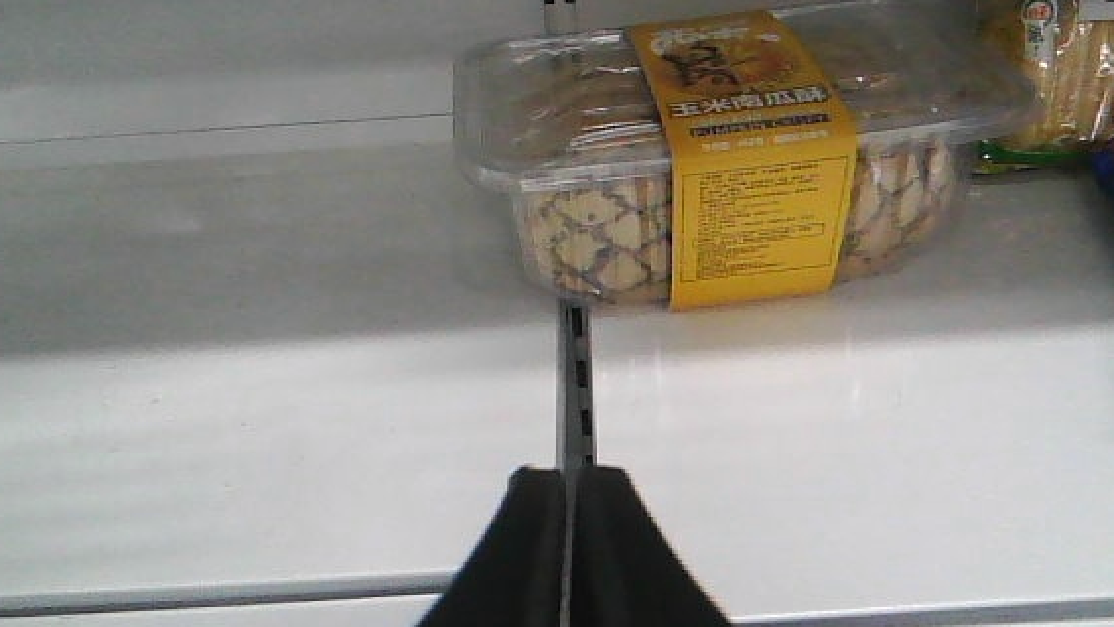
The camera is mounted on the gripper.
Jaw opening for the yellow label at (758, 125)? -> From the image, the width of the yellow label at (758, 125) is estimated at 7.2 cm.
